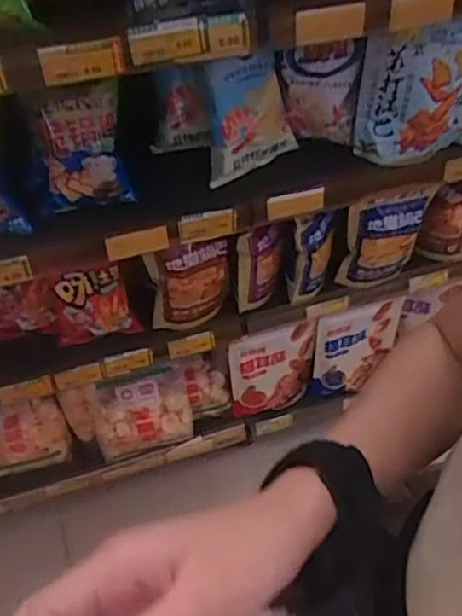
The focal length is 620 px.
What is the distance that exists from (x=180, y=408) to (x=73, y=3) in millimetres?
695

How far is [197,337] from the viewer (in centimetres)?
110.5

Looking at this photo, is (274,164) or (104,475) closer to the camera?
(274,164)

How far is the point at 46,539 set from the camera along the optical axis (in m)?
1.229

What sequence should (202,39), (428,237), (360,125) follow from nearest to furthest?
1. (202,39)
2. (360,125)
3. (428,237)

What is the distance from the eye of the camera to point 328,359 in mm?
1246

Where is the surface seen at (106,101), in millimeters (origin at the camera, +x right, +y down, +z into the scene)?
(-166, -275, 860)

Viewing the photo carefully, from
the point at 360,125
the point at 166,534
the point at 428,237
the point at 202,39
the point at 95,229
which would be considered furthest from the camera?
the point at 428,237

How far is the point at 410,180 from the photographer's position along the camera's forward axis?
1019 millimetres

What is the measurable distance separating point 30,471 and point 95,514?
6.54 inches

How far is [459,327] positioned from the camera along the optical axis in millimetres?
369

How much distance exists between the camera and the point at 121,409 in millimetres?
1152

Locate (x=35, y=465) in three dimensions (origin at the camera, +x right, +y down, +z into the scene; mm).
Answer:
(-378, 305, 1192)

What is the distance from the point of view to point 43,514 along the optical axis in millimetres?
1218

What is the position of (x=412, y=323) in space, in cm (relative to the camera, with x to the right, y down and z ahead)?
(38.5, 3.4, 131.4)

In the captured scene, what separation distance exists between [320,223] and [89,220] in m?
0.378

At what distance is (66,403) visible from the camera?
3.871ft

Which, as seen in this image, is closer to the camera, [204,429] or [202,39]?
[202,39]

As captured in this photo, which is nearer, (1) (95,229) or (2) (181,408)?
(1) (95,229)

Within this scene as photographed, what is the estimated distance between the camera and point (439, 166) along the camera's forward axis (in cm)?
102.1

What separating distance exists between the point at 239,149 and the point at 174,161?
119 millimetres

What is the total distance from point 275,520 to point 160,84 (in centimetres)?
74.3

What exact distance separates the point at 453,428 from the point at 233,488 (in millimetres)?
1027
